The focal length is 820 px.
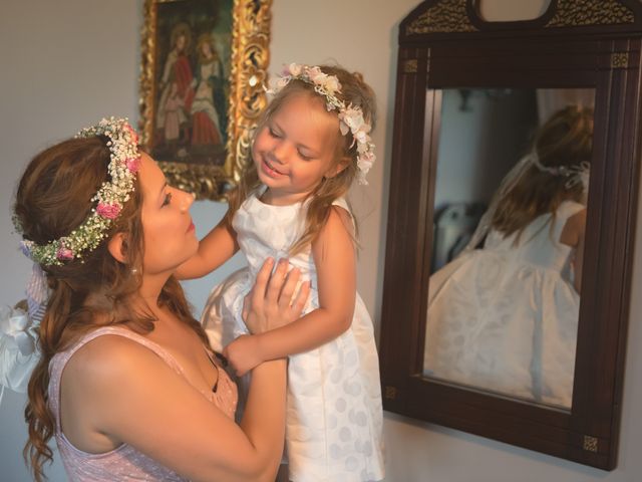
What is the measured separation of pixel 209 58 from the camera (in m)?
2.49

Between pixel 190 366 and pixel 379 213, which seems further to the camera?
pixel 379 213

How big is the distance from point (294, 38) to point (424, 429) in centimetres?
112

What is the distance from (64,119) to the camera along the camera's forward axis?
3.00 m

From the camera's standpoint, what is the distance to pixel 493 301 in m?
1.95

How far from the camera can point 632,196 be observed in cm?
171

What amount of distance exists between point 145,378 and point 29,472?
215cm

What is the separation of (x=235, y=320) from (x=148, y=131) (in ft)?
3.57

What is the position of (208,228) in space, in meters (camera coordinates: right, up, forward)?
(-0.35, 0.04, 2.56)

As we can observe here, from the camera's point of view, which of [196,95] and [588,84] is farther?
[196,95]

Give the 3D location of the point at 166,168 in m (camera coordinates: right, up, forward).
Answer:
(-0.50, 0.23, 2.62)

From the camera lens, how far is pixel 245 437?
1.48 m

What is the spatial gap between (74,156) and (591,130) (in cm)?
107

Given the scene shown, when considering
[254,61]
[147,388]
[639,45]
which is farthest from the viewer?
[254,61]

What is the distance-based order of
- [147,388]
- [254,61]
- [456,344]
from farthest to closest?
[254,61]
[456,344]
[147,388]

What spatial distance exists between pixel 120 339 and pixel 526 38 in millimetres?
1104

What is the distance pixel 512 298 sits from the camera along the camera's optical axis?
1.92 meters

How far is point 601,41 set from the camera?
1.74 metres

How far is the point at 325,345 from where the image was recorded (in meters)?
1.69

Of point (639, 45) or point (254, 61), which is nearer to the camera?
point (639, 45)

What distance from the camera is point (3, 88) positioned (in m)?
3.20

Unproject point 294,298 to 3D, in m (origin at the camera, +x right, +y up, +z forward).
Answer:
(-0.05, -0.12, 1.66)

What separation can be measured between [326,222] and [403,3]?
0.71 meters
